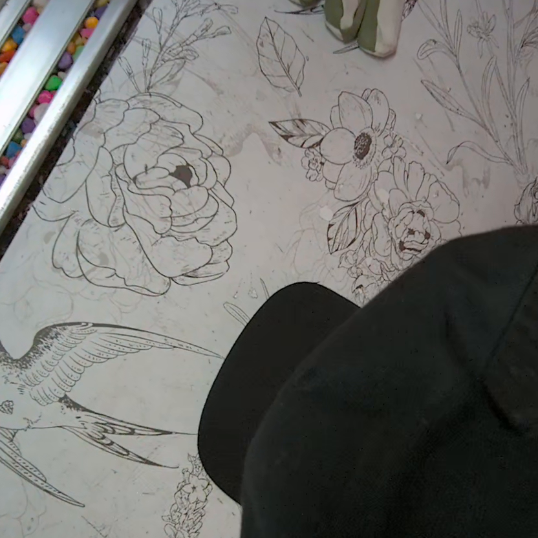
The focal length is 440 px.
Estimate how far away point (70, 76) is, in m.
0.291
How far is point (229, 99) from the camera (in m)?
0.331
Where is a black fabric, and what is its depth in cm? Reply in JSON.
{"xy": [303, 312], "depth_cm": 34.0}
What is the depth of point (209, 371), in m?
0.320
